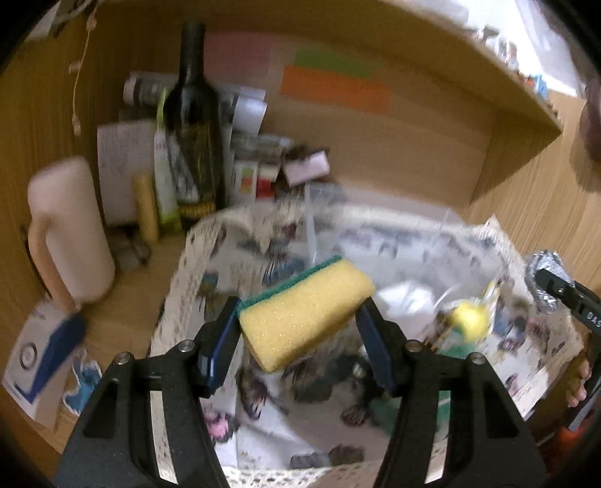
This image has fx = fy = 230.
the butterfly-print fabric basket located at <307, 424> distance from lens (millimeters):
127
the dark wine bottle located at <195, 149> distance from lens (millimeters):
221
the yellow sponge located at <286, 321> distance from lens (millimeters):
95
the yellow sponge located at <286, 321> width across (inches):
1.2
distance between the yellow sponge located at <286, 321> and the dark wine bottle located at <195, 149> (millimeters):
216
